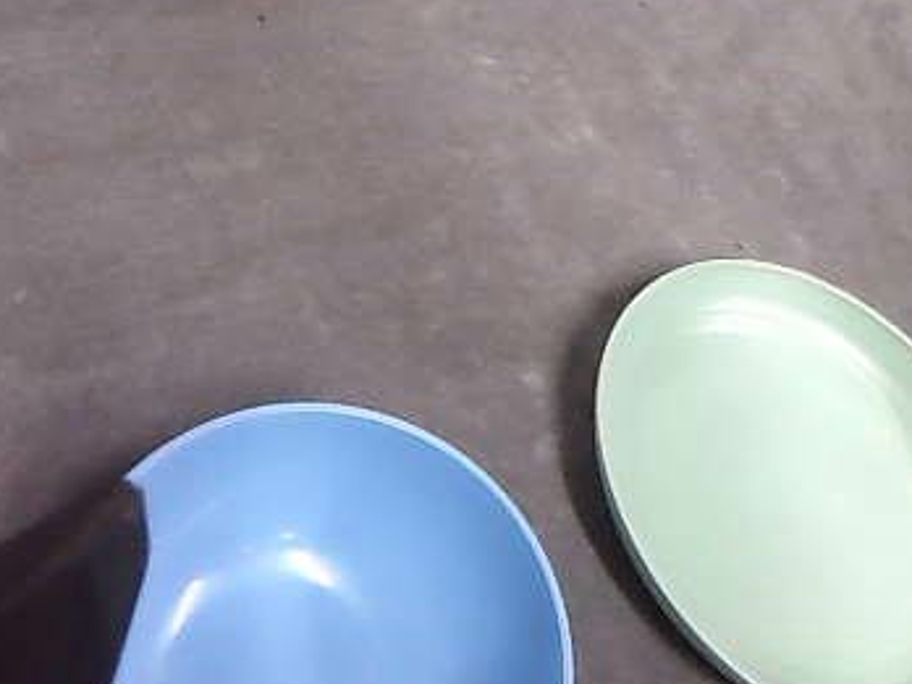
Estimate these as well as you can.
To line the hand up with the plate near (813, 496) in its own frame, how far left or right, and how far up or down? right 8.9 cm, down 20.2 cm
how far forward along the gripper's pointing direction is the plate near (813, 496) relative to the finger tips 30.7 cm
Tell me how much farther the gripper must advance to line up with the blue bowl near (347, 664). 18.2 cm
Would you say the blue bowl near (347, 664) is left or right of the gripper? left
